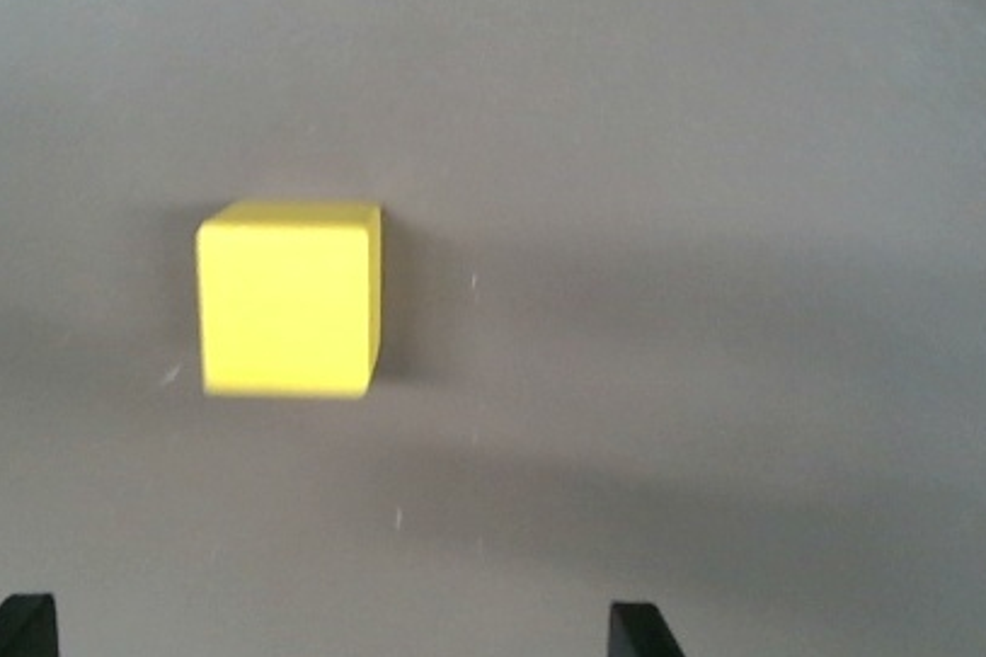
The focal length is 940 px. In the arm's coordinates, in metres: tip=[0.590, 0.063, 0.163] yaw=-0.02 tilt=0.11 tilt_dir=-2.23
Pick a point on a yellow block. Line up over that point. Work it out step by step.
Yellow block: at (287, 267)
Where the gripper would land: (399, 359)
Offset right in the image ~ -0.028 m
Offset up in the image ~ 0.041 m
Image right, in the arm's axes = (cos(yaw), sin(yaw)) = (cos(-0.02), sin(-0.02)) = (1.000, -0.020)
Image up, in the arm's axes = (-sin(yaw), cos(yaw)) = (0.020, 1.000)
Move = offset right * image right + offset up * image up = -0.028 * (1.000, -0.020) + 0.041 * (0.020, 1.000) = (-0.027, 0.042) m
Goal = tip + move = (0.590, 0.063) + (-0.027, 0.042) = (0.563, 0.105) m
Distance to move = sqrt((-0.027)**2 + 0.042**2) = 0.050 m
Lined up before the move (within 0.02 m)? 0.050 >= 0.02, so no
